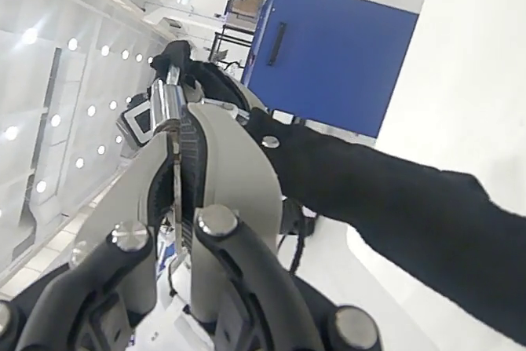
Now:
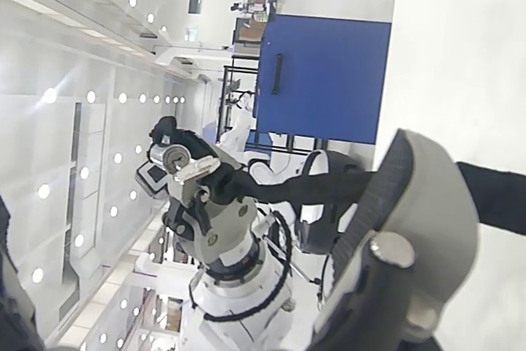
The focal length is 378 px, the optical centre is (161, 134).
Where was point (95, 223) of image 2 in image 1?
[59, 171]
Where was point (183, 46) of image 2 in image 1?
[174, 8]
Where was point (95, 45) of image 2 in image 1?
out of view
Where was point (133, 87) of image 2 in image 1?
[117, 41]
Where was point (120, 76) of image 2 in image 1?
[105, 28]
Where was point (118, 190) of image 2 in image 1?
[87, 142]
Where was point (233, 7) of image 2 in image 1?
out of view
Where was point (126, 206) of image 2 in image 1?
[93, 160]
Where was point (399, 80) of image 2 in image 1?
[421, 67]
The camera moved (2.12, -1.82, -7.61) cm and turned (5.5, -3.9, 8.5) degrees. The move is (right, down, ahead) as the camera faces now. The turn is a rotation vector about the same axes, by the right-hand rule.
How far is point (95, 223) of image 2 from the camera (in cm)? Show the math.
In image 1: (59, 171)
Lens distortion: small
Corrected for the turn = (59, 171) rotated by (-5.5, 3.9, -8.5) degrees = (94, 220)
Shift in y = 220 - 223 = -3 px, too small to triangulate
Depth by eye ~ 610.2 cm
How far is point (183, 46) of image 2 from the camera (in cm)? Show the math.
In image 1: (174, 8)
Lens distortion: small
Corrected for the turn = (174, 8) rotated by (-5.5, 3.9, -8.5) degrees = (183, 44)
Shift in y = 44 - 46 = -2 px, too small to triangulate
Depth by eye ~ 594.8 cm
